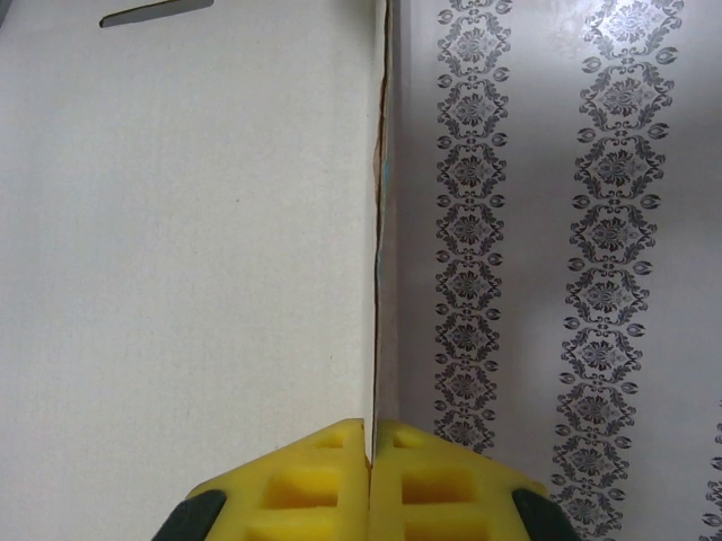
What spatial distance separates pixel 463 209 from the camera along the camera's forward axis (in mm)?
464

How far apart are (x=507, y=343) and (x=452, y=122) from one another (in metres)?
0.238

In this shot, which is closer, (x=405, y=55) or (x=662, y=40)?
(x=662, y=40)

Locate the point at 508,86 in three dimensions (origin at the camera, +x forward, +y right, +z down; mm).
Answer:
(422, 140, -181)

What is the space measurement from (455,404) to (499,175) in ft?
0.856

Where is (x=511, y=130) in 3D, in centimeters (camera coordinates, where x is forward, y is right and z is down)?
(42.9, 14.6, -14.1)

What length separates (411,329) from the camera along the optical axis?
1.699ft

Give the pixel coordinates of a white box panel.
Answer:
[181, 225]

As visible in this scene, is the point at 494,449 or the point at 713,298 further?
the point at 494,449

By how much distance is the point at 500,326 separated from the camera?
472 millimetres

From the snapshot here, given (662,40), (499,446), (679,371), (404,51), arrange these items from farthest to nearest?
(499,446), (404,51), (679,371), (662,40)

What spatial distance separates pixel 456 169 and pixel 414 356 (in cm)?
21.8

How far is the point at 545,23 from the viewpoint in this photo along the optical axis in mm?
398

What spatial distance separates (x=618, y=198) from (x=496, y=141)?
0.124 meters

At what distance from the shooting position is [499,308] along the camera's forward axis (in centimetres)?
46.9

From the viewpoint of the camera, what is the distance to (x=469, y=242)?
0.469m

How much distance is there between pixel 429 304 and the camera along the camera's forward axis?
50.2 centimetres

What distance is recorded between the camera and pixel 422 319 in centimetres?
51.0
